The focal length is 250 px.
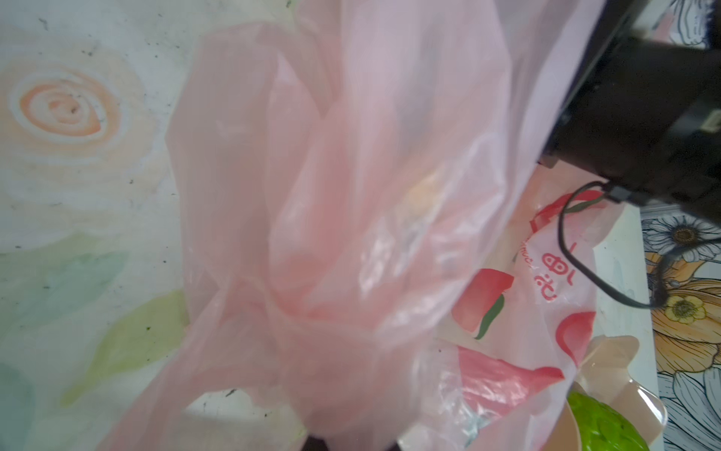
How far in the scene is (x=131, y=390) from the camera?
4.45 inches

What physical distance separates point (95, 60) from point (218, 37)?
0.063 meters

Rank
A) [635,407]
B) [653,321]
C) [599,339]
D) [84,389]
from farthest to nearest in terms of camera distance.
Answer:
[653,321], [635,407], [599,339], [84,389]

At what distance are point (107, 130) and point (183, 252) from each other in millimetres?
65

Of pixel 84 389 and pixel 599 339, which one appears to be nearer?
pixel 84 389

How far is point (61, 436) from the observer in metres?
0.101

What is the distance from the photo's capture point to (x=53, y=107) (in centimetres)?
11.4

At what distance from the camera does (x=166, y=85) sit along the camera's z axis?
0.138 meters

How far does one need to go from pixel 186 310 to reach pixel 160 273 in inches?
0.84

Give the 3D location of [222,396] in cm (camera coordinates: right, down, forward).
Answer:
(-6.7, 8.5, 13.0)

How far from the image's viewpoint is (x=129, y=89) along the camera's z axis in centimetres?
12.9

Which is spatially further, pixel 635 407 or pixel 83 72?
pixel 635 407

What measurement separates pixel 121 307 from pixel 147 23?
14.0cm

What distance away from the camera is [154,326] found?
0.395ft

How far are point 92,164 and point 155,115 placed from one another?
0.117 feet

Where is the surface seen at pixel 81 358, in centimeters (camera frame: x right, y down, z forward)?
(-11.5, 5.5, 10.7)

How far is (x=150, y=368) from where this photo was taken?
0.118m

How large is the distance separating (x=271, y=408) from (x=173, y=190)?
0.400 ft

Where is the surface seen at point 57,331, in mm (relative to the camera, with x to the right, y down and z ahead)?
(-122, 44, 104)

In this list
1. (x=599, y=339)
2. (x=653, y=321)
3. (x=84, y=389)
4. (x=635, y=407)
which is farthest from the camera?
(x=653, y=321)

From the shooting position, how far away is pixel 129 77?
0.426ft

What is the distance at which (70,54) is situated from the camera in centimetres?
12.0

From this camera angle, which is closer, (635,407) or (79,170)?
(79,170)
